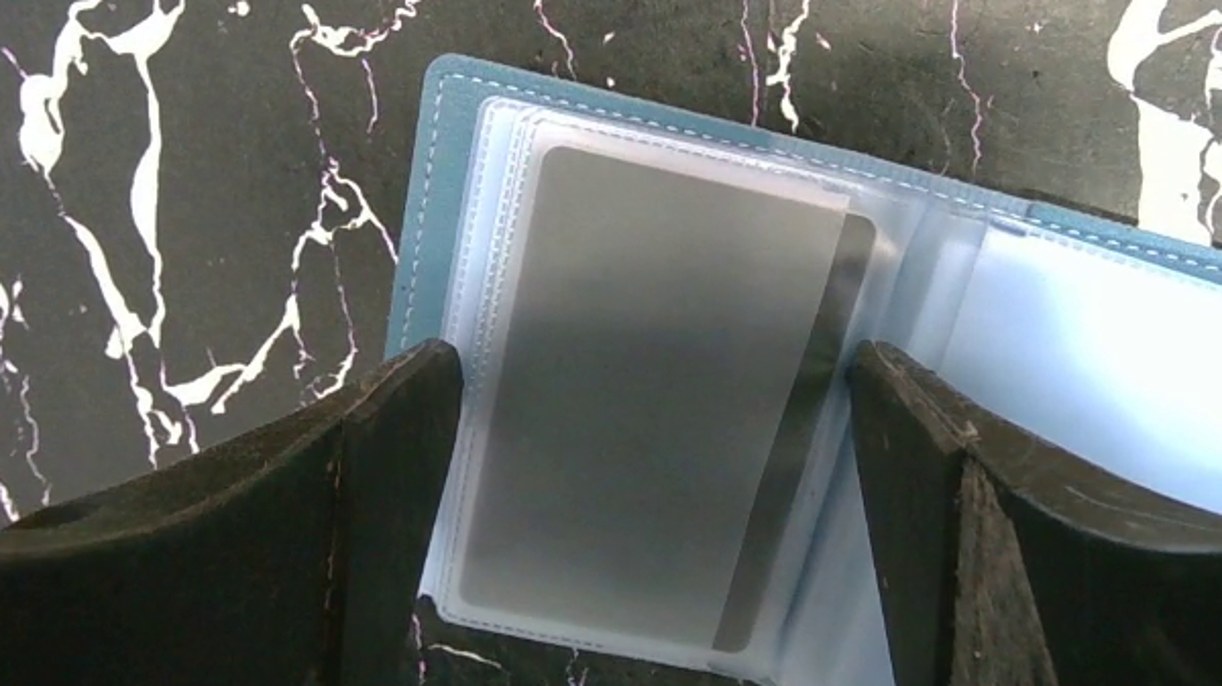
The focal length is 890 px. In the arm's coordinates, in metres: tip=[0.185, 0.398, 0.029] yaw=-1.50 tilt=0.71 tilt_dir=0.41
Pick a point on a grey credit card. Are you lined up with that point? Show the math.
Grey credit card: at (679, 308)
Spot straight below the gripper: (658, 352)
Offset right in the image ≈ 0.004 m
Offset up in the image ≈ 0.008 m
Image right, in the arm's axes = (cos(yaw), sin(yaw)) = (cos(-1.50), sin(-1.50)) = (0.071, -0.997)
Image up, in the arm's axes = (-sin(yaw), cos(yaw)) = (0.997, 0.071)
Move = offset right * image right + offset up * image up = 0.004 * (0.071, -0.997) + 0.008 * (0.997, 0.071) = (0.008, -0.003) m
New position = tip + move = (0.185, 0.398) + (0.008, -0.003) = (0.193, 0.395) m
Distance to move = sqrt(0.008^2 + (-0.003)^2) = 0.009 m
Lined up (within 0.02 m)? 0.009 < 0.02, so yes
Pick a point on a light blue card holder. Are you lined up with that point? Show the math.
Light blue card holder: at (660, 257)
Spot straight below the gripper: (658, 352)
Offset right in the image ≈ 0.000 m
Offset up in the image ≈ 0.016 m
Image right, in the arm's axes = (cos(yaw), sin(yaw)) = (cos(-1.50), sin(-1.50)) = (0.071, -0.997)
Image up, in the arm's axes = (-sin(yaw), cos(yaw)) = (0.997, 0.071)
Move = offset right * image right + offset up * image up = 0.000 * (0.071, -0.997) + 0.016 * (0.997, 0.071) = (0.016, 0.001) m
New position = tip + move = (0.185, 0.398) + (0.016, 0.001) = (0.201, 0.399) m
Distance to move = sqrt(0.016^2 + 0.001^2) = 0.016 m
Lined up (within 0.02 m)? 0.016 < 0.02, so yes
